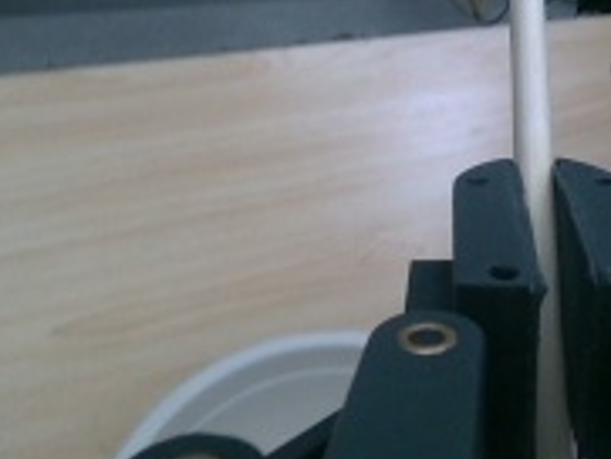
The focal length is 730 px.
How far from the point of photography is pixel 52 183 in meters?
0.365

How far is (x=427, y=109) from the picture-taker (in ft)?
1.418

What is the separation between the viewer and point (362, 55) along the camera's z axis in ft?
1.545

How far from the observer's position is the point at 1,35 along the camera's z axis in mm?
1555

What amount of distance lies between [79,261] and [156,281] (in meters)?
0.034

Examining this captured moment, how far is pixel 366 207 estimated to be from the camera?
14.41 inches

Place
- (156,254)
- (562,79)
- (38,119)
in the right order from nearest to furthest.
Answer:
(156,254), (38,119), (562,79)

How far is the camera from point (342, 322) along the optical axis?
314 mm

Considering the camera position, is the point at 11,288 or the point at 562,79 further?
the point at 562,79

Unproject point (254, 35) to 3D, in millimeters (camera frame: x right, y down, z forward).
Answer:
(-105, -428, 1639)

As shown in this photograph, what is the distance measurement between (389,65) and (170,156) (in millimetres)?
159

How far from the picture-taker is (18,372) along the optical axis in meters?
0.291

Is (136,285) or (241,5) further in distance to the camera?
(241,5)

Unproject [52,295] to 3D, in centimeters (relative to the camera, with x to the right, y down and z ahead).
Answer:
(-9.7, 2.5, 31.8)

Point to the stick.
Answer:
(521, 32)

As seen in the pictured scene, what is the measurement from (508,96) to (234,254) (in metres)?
0.216

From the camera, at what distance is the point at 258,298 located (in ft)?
1.055

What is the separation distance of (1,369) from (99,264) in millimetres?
57
